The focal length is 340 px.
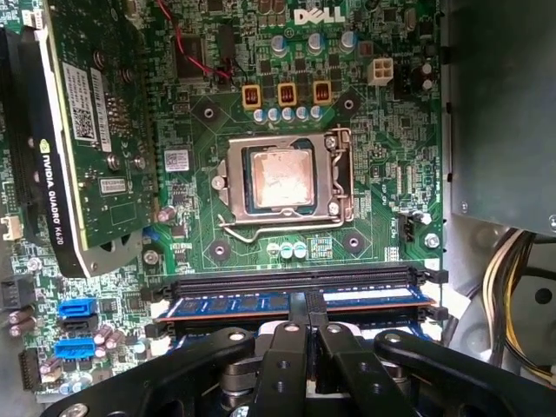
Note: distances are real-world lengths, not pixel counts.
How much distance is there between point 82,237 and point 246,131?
0.097 metres

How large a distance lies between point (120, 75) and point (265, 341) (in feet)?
0.424

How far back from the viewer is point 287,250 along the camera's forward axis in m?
0.185

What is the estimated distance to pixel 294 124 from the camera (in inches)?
7.18

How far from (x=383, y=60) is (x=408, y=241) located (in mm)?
96

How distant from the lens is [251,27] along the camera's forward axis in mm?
179

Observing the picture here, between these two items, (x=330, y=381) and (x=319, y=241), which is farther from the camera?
(x=319, y=241)

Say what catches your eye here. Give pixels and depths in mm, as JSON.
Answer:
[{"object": "graphics card", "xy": [95, 130], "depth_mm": 130}, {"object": "processor", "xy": [281, 178], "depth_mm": 183}]

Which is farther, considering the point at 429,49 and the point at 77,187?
the point at 429,49

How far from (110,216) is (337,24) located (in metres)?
0.146

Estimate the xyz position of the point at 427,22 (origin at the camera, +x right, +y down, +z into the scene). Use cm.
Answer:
(7.8, -9.9, 17.7)

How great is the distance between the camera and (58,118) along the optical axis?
0.115 m

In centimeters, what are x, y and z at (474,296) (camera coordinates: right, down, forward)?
(11.7, 5.0, 20.2)

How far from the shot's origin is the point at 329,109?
0.182 meters

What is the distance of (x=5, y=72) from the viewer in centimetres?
17.7

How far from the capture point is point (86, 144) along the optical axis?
0.123m

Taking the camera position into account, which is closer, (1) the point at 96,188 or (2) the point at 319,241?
(1) the point at 96,188

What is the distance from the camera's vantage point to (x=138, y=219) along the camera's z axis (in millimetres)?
161
